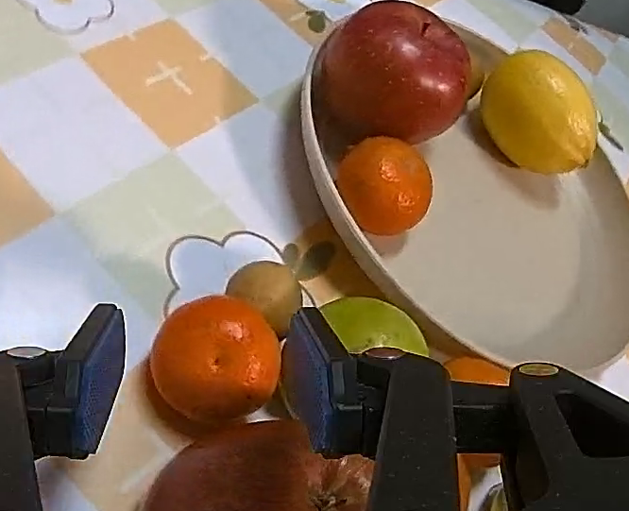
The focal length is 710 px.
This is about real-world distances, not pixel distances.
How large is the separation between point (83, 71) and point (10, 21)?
3.7 centimetres

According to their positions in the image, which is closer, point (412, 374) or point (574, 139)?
point (412, 374)

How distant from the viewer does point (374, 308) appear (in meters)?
0.209

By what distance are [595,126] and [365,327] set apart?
19.4 centimetres

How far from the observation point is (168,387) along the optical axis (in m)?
0.190

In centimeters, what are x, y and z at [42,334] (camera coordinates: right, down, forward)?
(-7.9, 2.5, 19.5)

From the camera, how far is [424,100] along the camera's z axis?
263 millimetres

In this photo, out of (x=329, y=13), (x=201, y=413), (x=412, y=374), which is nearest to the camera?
(x=412, y=374)

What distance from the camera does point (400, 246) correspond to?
283 millimetres

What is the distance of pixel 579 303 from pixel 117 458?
22.4 cm

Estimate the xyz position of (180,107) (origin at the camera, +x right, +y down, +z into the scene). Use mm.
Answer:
(-52, -58, 268)

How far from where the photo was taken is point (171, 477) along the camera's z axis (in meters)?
0.161

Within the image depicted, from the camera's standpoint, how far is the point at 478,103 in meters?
0.363

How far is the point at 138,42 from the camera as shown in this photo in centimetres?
27.4

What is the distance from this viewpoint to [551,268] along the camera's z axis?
327 millimetres

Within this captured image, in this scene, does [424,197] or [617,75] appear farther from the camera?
[617,75]

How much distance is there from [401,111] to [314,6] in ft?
0.392
